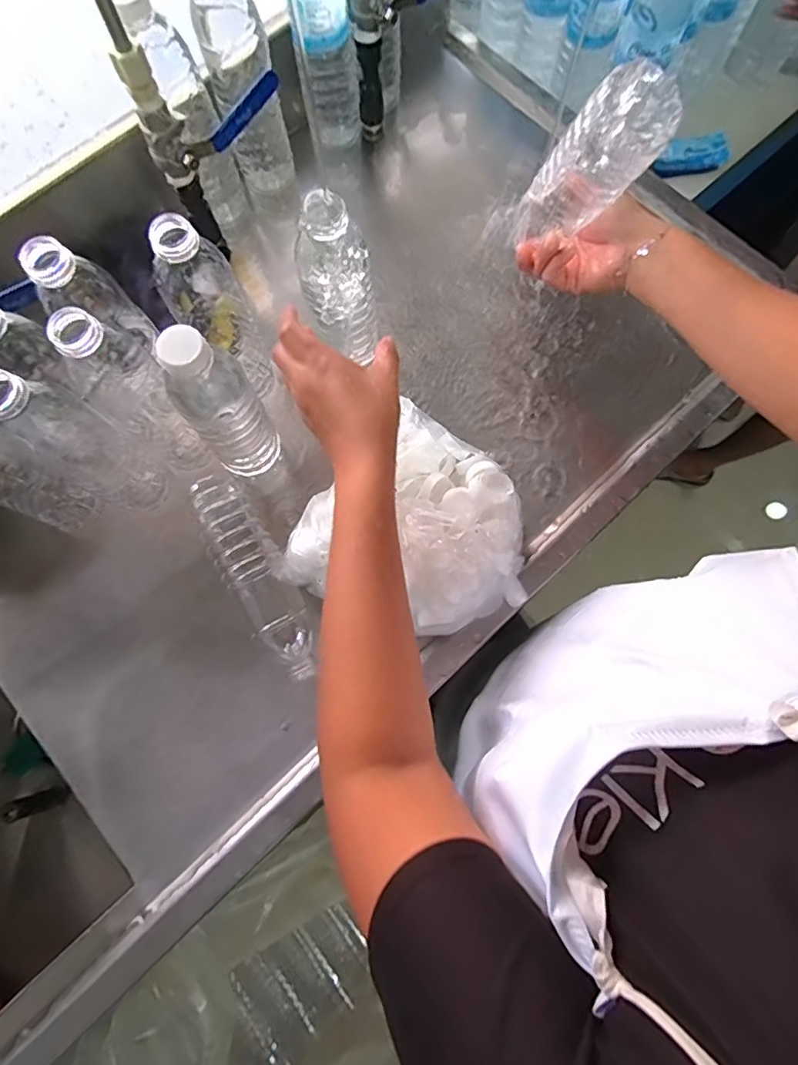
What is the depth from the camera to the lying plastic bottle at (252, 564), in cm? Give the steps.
Edges: (199, 478), (315, 672)
True size parallel to the image plane ≈ 21.3 cm
Size in pixels = √((315 - 199)² + (672 - 478)²) = 226 px
Focal length ≈ 520 px
Distance from the camera = focal length × true size / size in pixels = 520 × 21.3 / 226 = 49.0 cm
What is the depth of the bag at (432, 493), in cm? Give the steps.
Edges: (324, 491), (495, 612)
True size parallel to the image plane ≈ 19.2 cm
Size in pixels = √((495 - 324)² + (612 - 491)²) = 209 px
Distance from the camera = focal length × true size / size in pixels = 520 × 19.2 / 209 = 47.8 cm
